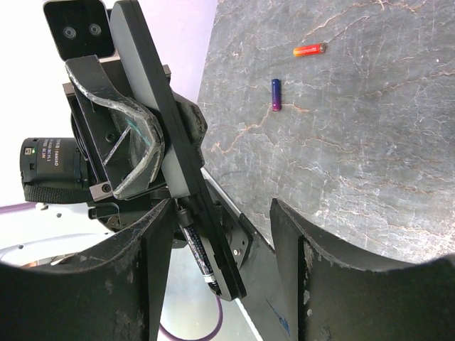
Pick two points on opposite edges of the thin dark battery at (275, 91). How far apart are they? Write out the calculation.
Real size ≈ 4.3 cm
Opposite edges: (275, 79), (277, 111)
Apparent size = √((277 - 275)² + (111 - 79)²) = 32 px
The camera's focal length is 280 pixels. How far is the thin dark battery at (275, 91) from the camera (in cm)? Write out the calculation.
Distance = focal length · real size / apparent size = 280 · 4.3 / 32 = 37.6 cm
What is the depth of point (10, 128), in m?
0.548
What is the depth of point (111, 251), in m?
0.082
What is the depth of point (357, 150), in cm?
26.5
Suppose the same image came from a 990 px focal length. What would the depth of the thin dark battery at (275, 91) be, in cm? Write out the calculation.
Distance = focal length · real size / apparent size = 990 · 4.3 / 32 = 133.0 cm
